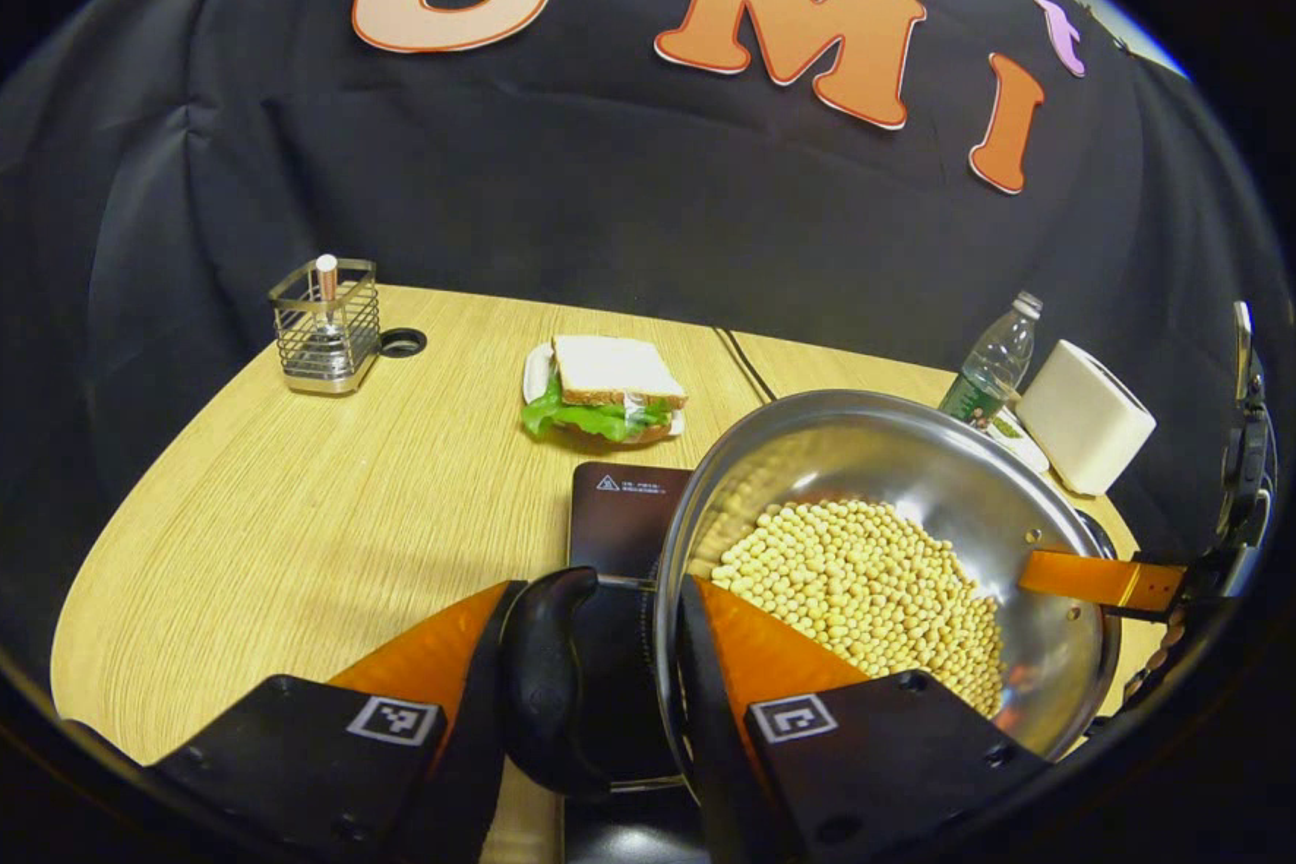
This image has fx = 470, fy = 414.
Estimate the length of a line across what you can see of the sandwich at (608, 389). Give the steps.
Actual size ≈ 14.8 cm
Edges: (526, 382), (686, 396)
Size in the image = sqrt((686 - 526)^2 + (396 - 382)^2) = 161 px
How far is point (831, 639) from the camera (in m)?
0.159
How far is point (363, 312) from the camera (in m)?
0.382
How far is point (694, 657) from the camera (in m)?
0.089
